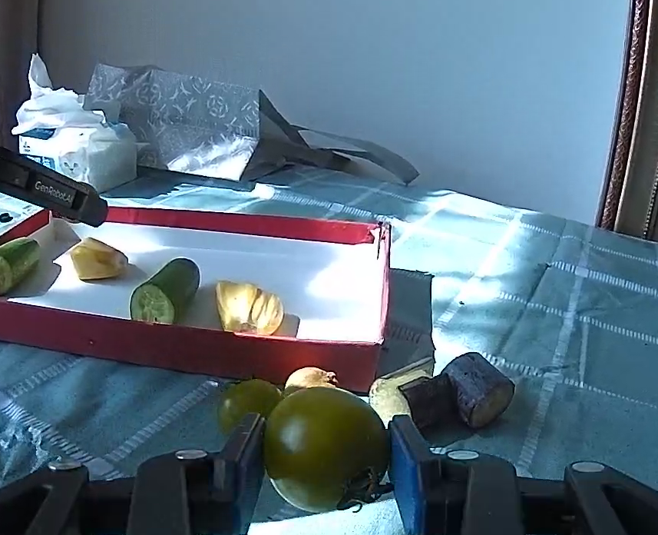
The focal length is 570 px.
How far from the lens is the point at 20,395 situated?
0.294 meters

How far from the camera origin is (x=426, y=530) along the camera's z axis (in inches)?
3.67

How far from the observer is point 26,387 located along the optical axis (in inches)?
11.89

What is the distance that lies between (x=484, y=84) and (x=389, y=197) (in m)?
0.281

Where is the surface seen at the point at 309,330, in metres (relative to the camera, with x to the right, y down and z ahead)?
(-0.013, 0.042, 0.384)

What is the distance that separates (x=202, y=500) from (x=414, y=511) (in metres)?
0.037

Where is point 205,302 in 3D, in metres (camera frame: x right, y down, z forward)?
(-0.090, 0.025, 0.412)

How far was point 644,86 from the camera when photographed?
25.08 inches

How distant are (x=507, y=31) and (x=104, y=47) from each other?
0.846 m

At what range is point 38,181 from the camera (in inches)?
9.38

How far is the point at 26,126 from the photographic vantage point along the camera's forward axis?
2.139 feet

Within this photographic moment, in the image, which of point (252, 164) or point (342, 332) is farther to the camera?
point (252, 164)

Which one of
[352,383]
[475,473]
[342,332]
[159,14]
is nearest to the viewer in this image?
[475,473]

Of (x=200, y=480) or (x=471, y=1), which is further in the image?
(x=471, y=1)

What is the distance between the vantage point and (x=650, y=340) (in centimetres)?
40.6

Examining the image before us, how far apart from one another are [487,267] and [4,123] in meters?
1.149

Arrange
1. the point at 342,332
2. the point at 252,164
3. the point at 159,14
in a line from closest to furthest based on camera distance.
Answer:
the point at 342,332 < the point at 252,164 < the point at 159,14

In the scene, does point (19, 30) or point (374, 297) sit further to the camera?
point (19, 30)

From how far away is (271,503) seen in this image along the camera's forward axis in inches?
9.51

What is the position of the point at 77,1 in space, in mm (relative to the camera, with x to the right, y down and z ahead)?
(-572, -614, 1126)

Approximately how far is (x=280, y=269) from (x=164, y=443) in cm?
21.5

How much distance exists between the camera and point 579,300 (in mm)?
464

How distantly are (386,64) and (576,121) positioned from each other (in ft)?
1.020
